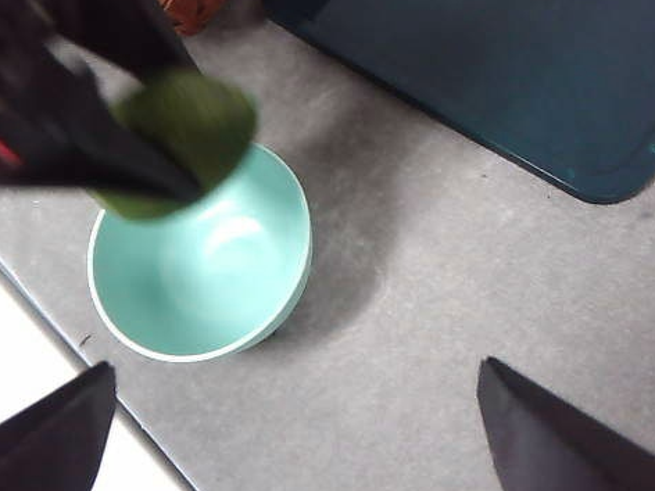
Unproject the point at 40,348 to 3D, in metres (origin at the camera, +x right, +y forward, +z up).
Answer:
(-0.173, 0.374, -0.063)

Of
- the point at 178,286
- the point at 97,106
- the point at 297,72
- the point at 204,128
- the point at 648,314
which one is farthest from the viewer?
the point at 297,72

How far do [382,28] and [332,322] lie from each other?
7.28 inches

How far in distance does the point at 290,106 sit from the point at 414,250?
0.123 meters

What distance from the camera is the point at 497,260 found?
32.8 cm

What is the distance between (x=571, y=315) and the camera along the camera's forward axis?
31.2 centimetres

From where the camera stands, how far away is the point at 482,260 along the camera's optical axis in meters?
0.330

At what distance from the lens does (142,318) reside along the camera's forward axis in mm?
323

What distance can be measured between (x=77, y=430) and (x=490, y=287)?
0.835 feet

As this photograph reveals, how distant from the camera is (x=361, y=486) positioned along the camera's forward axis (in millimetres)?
309

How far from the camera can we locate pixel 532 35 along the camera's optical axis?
1.184ft

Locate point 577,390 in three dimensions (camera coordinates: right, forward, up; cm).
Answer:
(11.6, 30.1, -6.7)

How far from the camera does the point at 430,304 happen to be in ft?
1.078

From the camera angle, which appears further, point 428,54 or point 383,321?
point 428,54

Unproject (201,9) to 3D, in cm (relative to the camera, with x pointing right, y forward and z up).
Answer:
(-8.2, 40.4, 15.5)

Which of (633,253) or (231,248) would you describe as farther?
(231,248)

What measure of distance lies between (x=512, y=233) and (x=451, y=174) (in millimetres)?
47

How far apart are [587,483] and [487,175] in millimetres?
272

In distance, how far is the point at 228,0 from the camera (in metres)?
0.424

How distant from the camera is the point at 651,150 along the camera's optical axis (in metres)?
0.322

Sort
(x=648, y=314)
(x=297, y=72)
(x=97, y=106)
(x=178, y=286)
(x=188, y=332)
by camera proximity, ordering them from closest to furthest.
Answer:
(x=97, y=106) → (x=648, y=314) → (x=188, y=332) → (x=178, y=286) → (x=297, y=72)

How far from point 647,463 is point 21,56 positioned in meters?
0.181

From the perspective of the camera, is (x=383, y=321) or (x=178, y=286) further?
(x=178, y=286)
